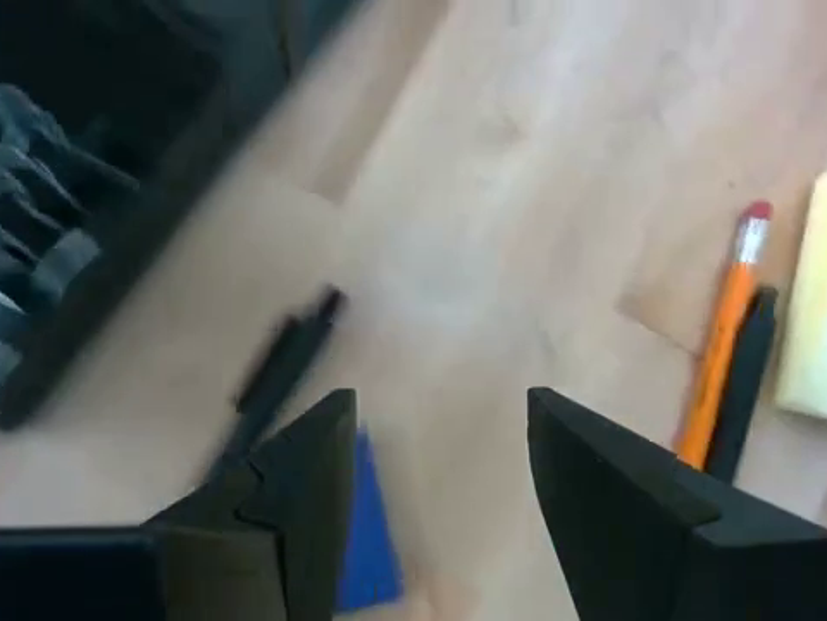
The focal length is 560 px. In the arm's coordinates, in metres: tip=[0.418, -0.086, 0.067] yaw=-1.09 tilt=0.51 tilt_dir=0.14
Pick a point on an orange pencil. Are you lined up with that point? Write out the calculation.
Orange pencil: at (738, 290)
Where the gripper would land: (392, 404)
Error right in the picture ≈ 0.110 m
Error up in the picture ≈ 0.035 m
Picture right, in the arm's axes = (cos(yaw), sin(yaw)) = (cos(-1.09), sin(-1.09)) = (0.462, -0.887)
Picture up, in the arm's axes = (-sin(yaw), cos(yaw)) = (0.887, 0.462)
Move = error right × picture right + error up × picture up = 0.110 × (0.462, -0.887) + 0.035 × (0.887, 0.462) = (0.082, -0.081) m
Target = tip + move = (0.418, -0.086) + (0.082, -0.081) = (0.500, -0.167) m
Distance to move = √(0.082² + (-0.081)²) = 0.115 m
Lined up (within 0.02 m)? 0.115 ≥ 0.02, so no
